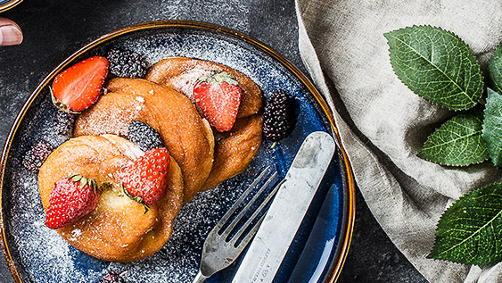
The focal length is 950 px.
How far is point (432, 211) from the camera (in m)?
0.580
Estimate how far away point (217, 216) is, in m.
0.578
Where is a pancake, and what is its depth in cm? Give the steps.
Location: (113, 206)
Edges: (60, 145), (158, 249)
Size in pixels = sqrt((158 - 60)^2 + (249 - 145)^2) = 143 px
Real size ≈ 8.3 cm
Depth = focal length * real size / size in pixels = 950 * 8.3 / 143 = 55.1 cm
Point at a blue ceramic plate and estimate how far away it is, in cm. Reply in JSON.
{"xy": [192, 225], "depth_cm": 57.8}
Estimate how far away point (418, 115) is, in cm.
56.2
